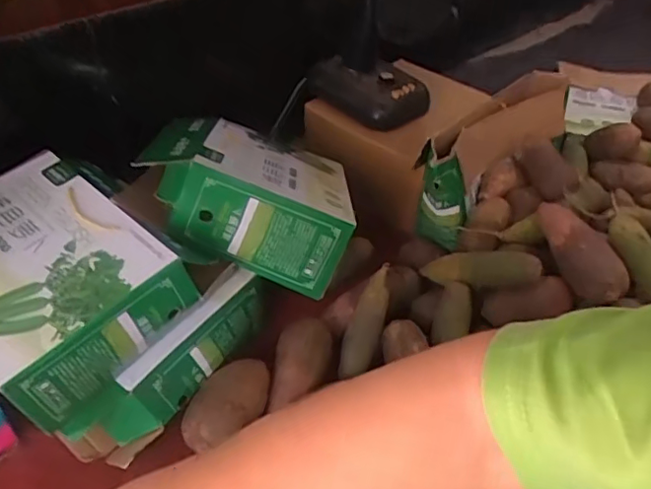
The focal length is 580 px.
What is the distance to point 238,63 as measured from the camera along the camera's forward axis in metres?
1.291

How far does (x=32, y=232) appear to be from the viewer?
0.838 m

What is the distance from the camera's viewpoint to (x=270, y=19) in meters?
1.169

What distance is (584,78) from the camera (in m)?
1.367

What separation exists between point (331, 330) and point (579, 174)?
1.837 ft

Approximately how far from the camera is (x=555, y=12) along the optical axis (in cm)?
216.6

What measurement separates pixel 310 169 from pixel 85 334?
0.503 m

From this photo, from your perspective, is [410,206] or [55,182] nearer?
[55,182]

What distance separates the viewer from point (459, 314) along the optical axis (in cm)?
92.9

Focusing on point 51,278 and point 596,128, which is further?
point 596,128

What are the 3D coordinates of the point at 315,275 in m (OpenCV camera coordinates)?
(-0.016, 0.049, 0.917)

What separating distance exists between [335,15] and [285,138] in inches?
12.75

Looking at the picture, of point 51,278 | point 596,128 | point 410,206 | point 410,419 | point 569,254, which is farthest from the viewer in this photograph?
point 596,128

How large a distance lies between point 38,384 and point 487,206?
2.520ft

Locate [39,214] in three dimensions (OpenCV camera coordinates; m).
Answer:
(-0.422, -0.044, 0.862)

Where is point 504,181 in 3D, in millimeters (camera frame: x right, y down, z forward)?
(329, -115, 1072)

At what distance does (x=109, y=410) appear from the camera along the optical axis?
2.660ft

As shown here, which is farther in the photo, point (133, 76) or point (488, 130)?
point (133, 76)

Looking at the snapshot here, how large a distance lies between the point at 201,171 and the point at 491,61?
130.9cm

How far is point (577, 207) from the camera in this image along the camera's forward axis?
978 millimetres

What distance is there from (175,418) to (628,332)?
722 millimetres

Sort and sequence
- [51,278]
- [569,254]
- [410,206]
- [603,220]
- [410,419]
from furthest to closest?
[410,206], [603,220], [569,254], [51,278], [410,419]

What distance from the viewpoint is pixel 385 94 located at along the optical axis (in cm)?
126.3
